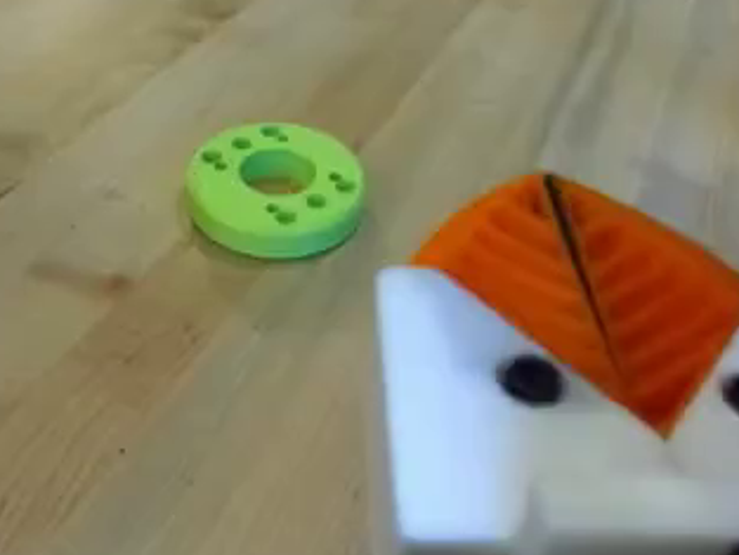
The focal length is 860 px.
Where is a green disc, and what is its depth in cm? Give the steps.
Location: (275, 173)
Edge pixels: (187, 191), (364, 191)
Span in the image = 364 - 187 = 177 px
Physical span: about 8.5 cm
Distance from the camera = focal length * physical span / span in the image = 860 * 8.5 / 177 = 41.3 cm
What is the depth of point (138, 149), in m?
0.458
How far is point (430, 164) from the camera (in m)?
0.473
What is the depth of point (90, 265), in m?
0.389
